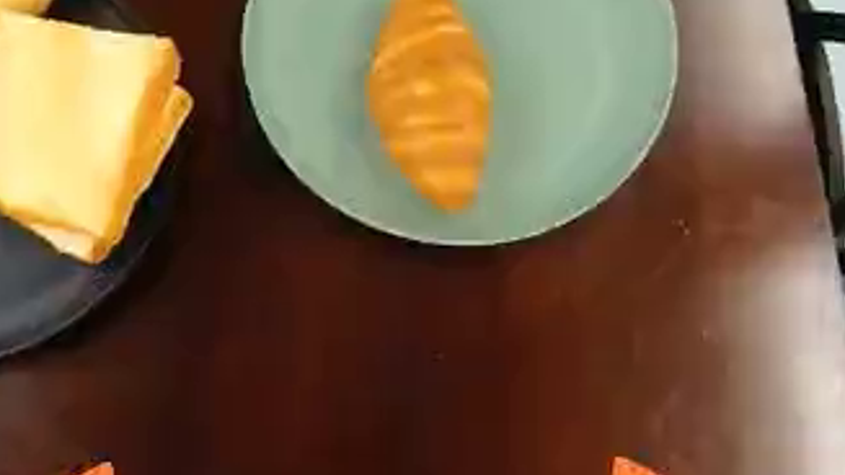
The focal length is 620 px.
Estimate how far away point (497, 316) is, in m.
0.352
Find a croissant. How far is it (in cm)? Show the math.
Position in the image: (427, 81)
Edge pixels: (368, 90), (489, 90)
Span in the image = 489 - 368 = 121 px
Physical span ≈ 6.6 cm
Distance = focal length * physical span / span in the image = 620 * 6.6 / 121 = 33.8 cm
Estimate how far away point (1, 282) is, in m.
0.356
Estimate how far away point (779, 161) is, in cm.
36.5
